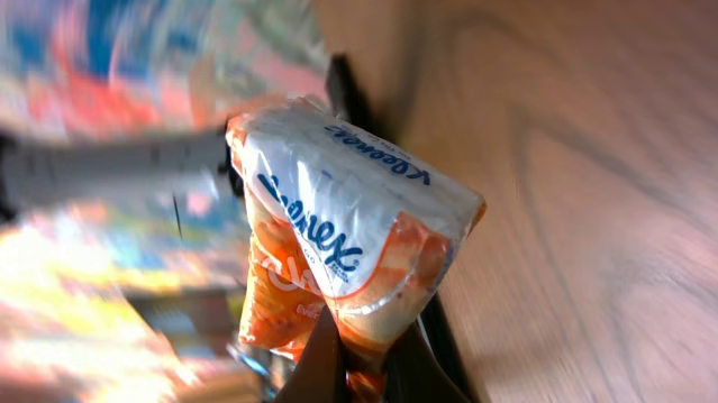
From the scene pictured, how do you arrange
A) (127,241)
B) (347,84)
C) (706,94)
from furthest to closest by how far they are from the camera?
(127,241) > (347,84) > (706,94)

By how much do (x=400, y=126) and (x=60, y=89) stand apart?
0.920 meters

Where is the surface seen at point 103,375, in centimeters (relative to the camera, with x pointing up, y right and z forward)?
(-102.6, -150.2, 212.0)

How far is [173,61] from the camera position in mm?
874

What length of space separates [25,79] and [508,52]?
1.061 meters

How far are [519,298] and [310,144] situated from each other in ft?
0.649

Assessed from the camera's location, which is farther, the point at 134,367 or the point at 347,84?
the point at 134,367

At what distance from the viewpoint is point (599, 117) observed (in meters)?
0.173

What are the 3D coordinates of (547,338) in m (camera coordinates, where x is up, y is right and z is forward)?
(-0.078, 0.108, 0.209)

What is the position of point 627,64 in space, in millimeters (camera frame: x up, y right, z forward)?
(60, 118, 159)

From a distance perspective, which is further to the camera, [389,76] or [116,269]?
[116,269]

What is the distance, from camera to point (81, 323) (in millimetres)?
1681

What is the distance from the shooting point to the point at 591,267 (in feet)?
0.592

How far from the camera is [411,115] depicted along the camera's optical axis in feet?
1.156

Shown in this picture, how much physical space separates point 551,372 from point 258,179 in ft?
0.681

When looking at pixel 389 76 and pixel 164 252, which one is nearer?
pixel 389 76

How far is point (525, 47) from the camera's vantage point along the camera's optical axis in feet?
0.702

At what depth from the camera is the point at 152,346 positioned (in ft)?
6.553

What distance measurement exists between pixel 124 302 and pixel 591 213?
1.926m

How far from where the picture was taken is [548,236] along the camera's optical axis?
205 millimetres

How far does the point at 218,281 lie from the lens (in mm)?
1698

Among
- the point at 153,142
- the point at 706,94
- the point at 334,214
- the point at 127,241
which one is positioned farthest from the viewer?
the point at 127,241

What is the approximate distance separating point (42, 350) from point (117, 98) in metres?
1.628
